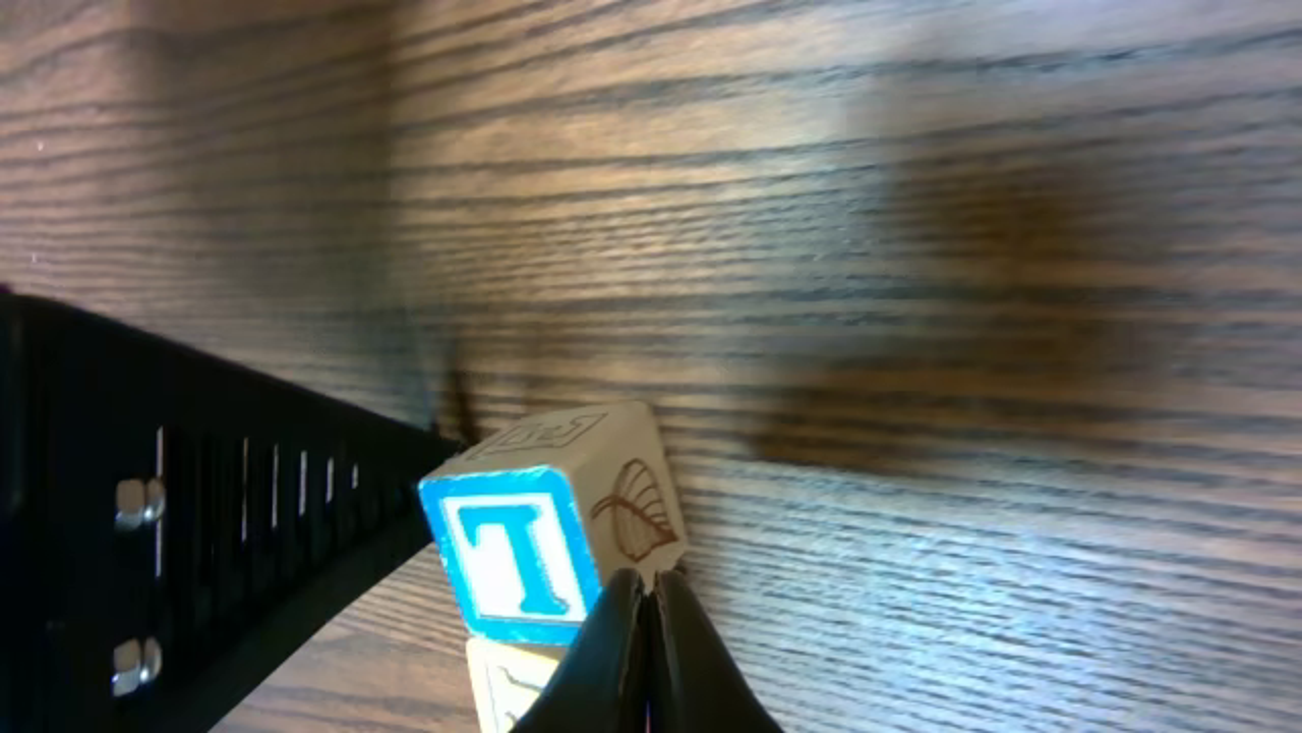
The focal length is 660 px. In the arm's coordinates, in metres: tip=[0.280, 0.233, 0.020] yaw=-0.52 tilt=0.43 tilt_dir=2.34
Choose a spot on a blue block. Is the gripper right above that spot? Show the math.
Blue block: at (503, 516)
Going straight down, the gripper lands at: (712, 506)
Gap right in the picture ≈ -0.023 m
Gap up in the picture ≈ 0.009 m
Picture right, in the arm's axes = (cos(yaw), sin(yaw)) = (cos(-0.52), sin(-0.52)) = (0.868, -0.497)
Picture up, in the arm's axes = (-sin(yaw), cos(yaw)) = (0.497, 0.868)
Move = gap right × picture right + gap up × picture up = -0.023 × (0.868, -0.497) + 0.009 × (0.497, 0.868) = (-0.015, 0.019) m
Target = tip + move = (0.280, 0.233) + (-0.015, 0.019) = (0.265, 0.252) m
Length of the move = √((-0.015)² + 0.019²) = 0.024 m
Lined up (within 0.02 m)? 0.024 ≥ 0.02, so no
